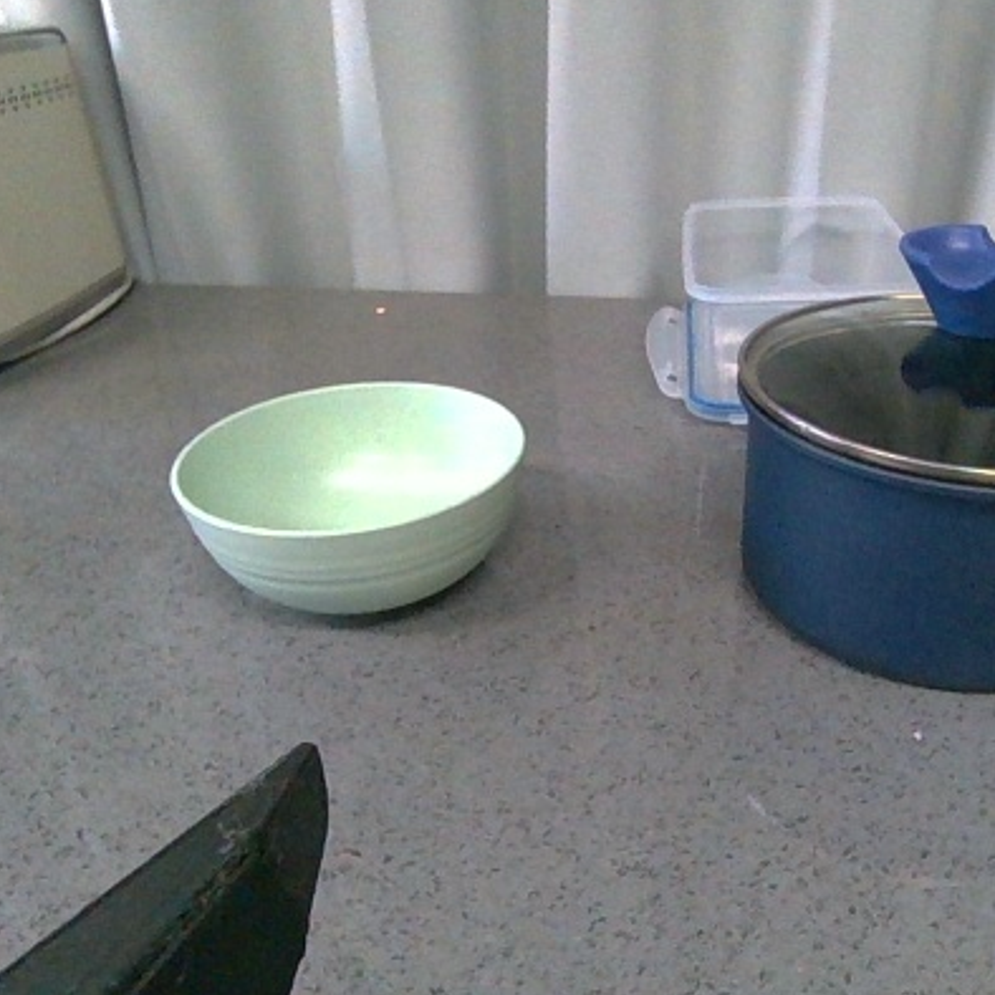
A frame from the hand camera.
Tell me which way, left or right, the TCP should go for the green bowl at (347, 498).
Left.
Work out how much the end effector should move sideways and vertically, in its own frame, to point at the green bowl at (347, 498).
13.6 cm left and 13.2 cm down.
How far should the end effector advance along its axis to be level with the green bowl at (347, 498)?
Approx. 31.6 cm.
